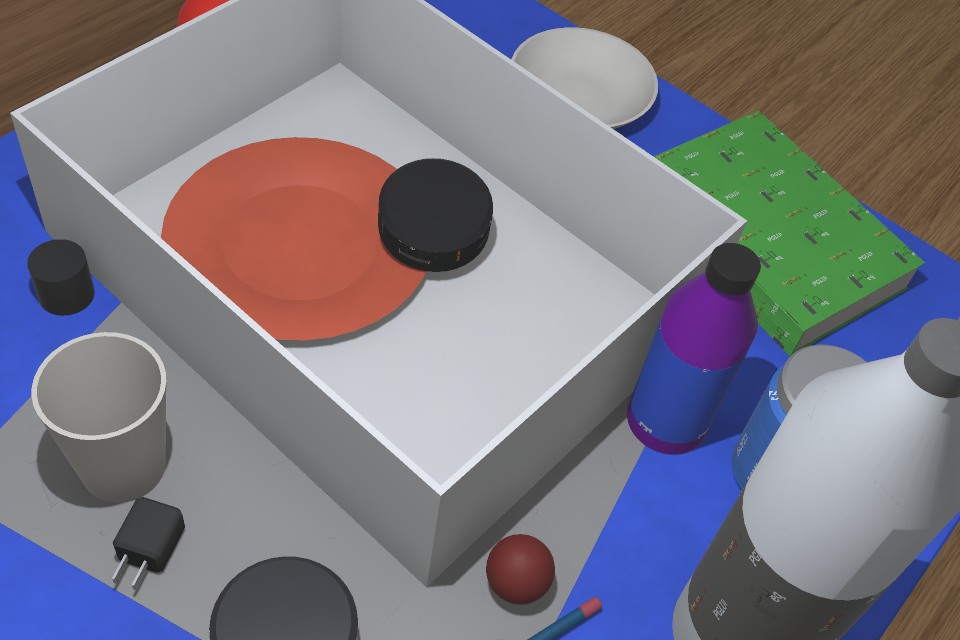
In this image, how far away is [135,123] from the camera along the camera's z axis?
2.783 ft

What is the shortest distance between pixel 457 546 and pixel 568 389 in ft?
0.40

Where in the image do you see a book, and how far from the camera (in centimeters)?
(796, 231), 88.8 centimeters

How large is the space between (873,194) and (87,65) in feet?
5.50

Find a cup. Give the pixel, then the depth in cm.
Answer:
(106, 402), 72.8 cm

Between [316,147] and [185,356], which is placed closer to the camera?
[185,356]

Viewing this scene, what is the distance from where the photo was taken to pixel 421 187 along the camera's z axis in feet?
2.76

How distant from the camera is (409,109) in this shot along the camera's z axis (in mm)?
963

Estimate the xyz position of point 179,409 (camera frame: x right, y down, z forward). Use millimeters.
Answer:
(-204, 61, 772)

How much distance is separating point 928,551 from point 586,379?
0.897 feet

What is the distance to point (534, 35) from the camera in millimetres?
1006

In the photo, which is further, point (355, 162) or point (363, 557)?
point (355, 162)

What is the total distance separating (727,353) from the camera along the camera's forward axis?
0.70 metres

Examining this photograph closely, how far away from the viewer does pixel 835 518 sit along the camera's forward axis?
1.692 ft

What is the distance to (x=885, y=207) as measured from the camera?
2.27 metres

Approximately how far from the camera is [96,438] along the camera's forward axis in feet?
2.11

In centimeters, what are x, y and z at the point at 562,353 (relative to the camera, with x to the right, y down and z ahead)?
(6.0, 2.5, 83.0)

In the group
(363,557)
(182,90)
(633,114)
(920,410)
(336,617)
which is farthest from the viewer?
(633,114)

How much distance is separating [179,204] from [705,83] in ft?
5.87
